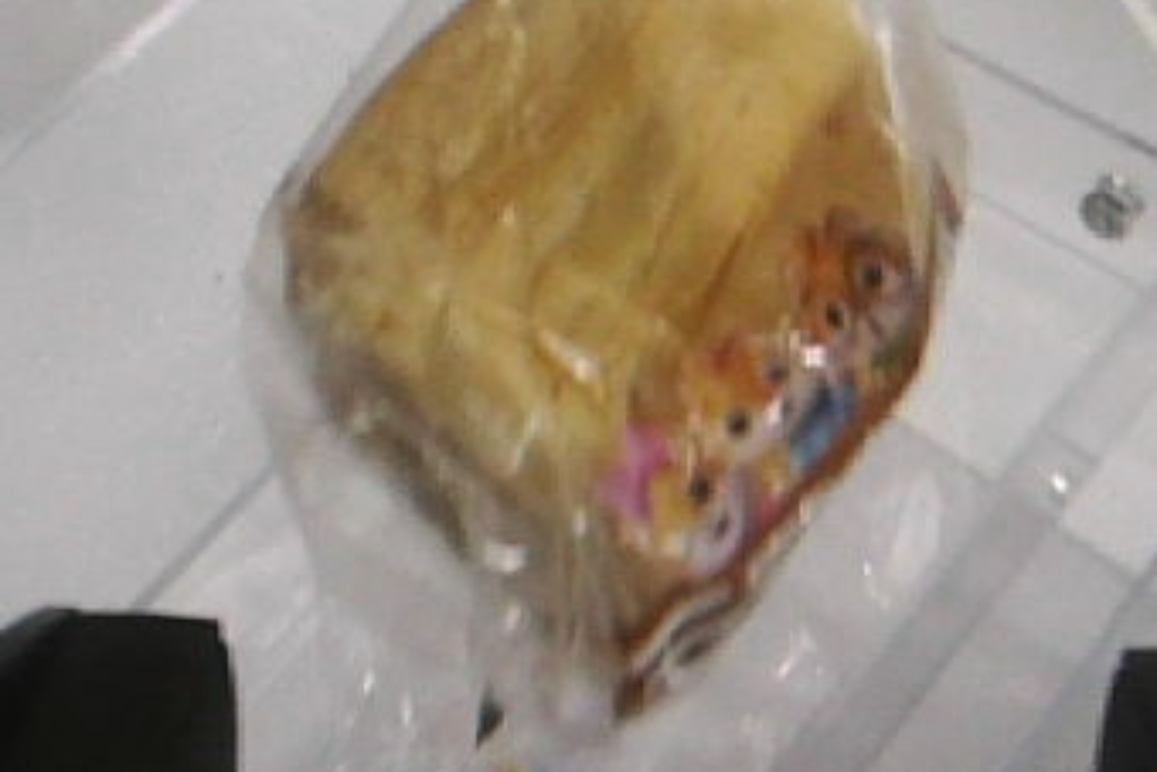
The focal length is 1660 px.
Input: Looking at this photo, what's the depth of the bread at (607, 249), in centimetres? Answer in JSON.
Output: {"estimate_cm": 16.5}
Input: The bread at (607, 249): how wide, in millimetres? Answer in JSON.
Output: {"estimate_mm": 65}
